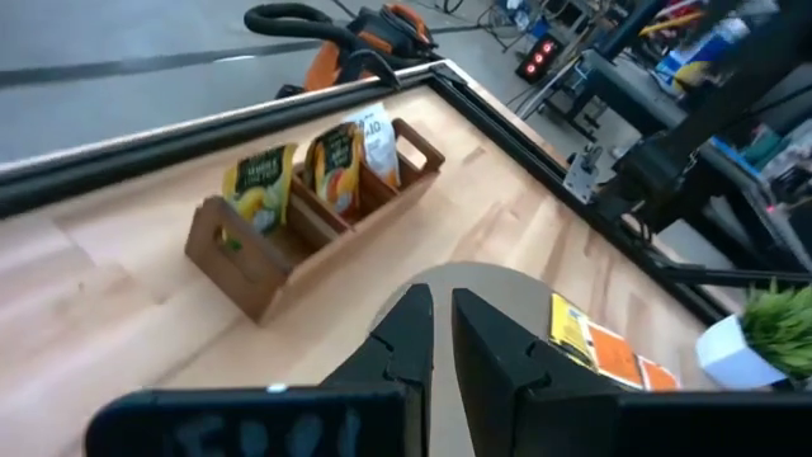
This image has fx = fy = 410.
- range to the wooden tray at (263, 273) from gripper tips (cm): 18
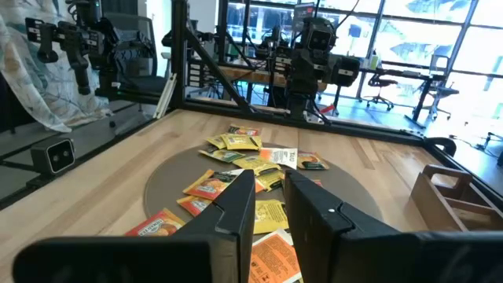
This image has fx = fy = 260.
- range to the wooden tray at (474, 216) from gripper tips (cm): 42
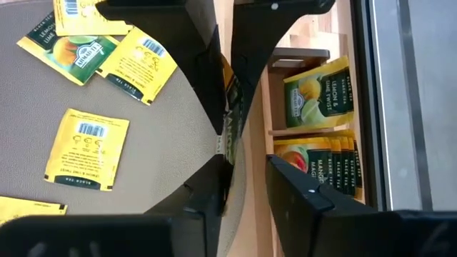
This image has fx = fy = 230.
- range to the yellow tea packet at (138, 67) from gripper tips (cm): 20
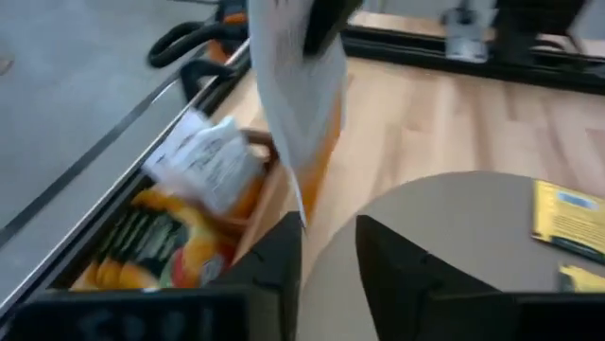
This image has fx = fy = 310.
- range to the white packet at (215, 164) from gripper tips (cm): 16
